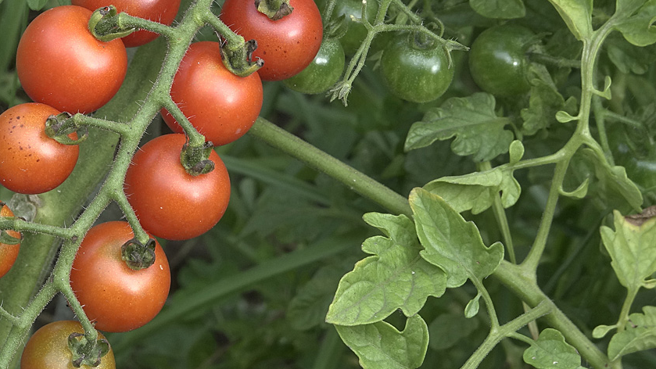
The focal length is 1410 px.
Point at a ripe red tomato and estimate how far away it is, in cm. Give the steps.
Pixel: (117, 281)
Edges: (88, 229), (142, 324)
Size in pixels = sqrt((142 - 88)^2 + (324 - 229)^2) = 109 px
True size: about 2.9 cm
Depth = focal length * true size / size in pixels = 1410 * 2.9 / 109 = 37.5 cm
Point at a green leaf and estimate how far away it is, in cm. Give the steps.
Pixel: (387, 276)
Edges: (344, 324), (417, 238)
Size in pixels = sqrt((417 - 344)^2 + (324 - 238)^2) = 113 px
True size: about 3.2 cm
Depth = focal length * true size / size in pixels = 1410 * 3.2 / 113 = 39.9 cm
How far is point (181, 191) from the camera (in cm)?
37.4
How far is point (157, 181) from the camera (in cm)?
37.5
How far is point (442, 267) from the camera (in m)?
0.39
